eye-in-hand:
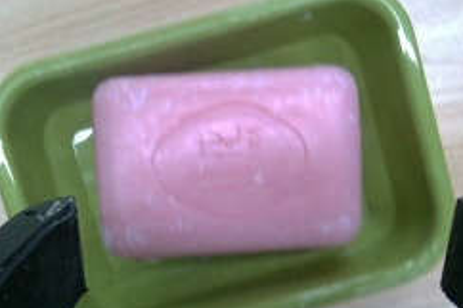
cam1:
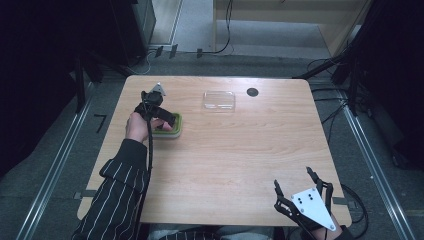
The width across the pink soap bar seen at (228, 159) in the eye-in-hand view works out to 5.0 cm.
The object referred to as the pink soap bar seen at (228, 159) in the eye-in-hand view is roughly 7.3 cm long.
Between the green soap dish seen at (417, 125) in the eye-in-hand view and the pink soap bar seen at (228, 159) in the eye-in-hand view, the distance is 5.8 cm.
